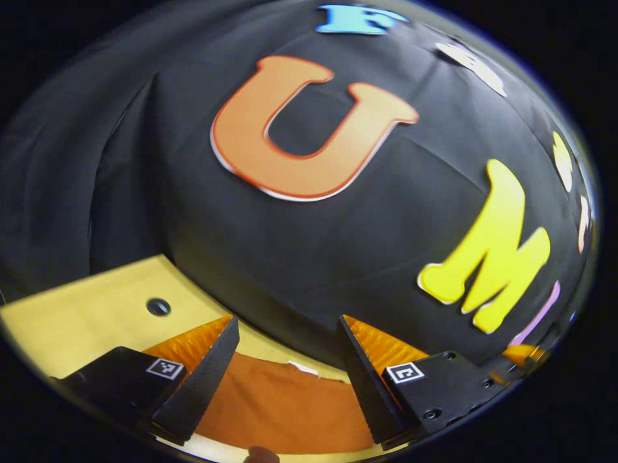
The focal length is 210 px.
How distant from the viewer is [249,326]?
454 mm

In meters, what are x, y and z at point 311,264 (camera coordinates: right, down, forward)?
(0.005, 0.063, 0.346)

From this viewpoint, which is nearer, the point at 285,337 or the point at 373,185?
the point at 373,185

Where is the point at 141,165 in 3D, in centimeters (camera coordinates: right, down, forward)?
(-40.3, -18.8, 35.9)

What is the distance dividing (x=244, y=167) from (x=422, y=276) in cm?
38.1

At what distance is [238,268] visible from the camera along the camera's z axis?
14.89 inches

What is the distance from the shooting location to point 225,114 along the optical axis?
32.2cm

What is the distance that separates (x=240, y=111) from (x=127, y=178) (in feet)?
1.208

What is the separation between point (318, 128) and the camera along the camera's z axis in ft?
1.020

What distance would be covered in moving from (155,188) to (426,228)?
22.04 inches

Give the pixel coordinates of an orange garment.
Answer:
(284, 408)

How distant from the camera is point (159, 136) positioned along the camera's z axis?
0.336 m

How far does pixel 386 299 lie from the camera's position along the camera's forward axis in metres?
0.336

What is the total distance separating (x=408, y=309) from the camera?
0.334 metres

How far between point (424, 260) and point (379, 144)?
0.769 ft

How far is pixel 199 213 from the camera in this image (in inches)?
14.41
